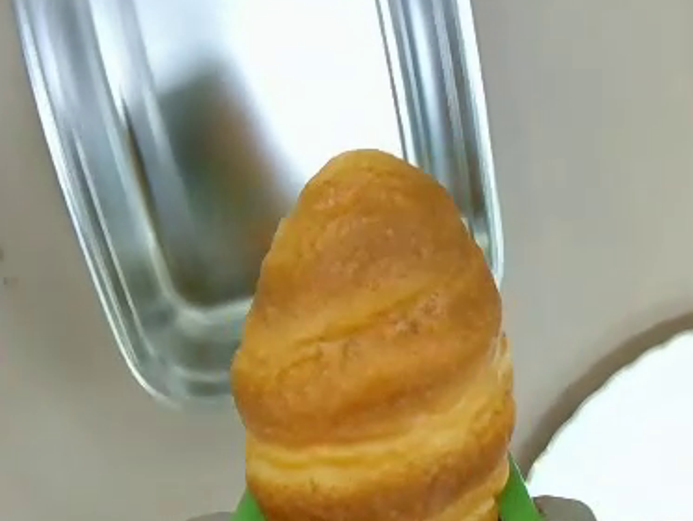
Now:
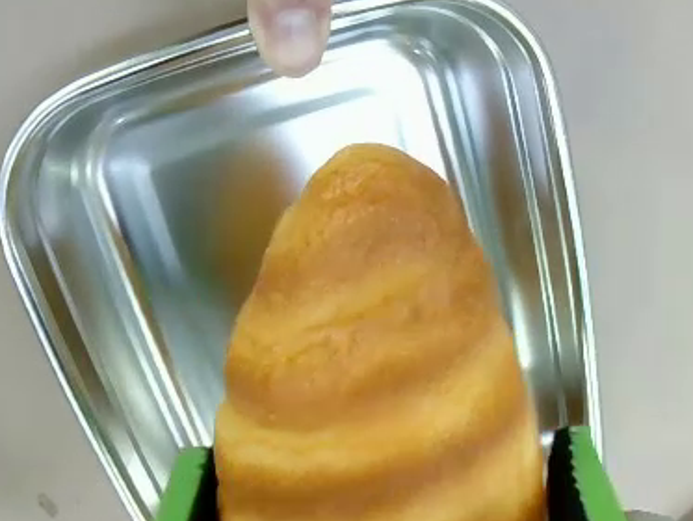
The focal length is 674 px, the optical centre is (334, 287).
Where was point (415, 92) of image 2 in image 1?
out of view
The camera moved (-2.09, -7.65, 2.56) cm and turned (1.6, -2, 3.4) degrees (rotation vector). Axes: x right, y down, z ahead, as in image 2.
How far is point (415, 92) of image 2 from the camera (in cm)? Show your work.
In image 1: out of view, so can't triangulate
Estimated depth ~ 18.7 cm
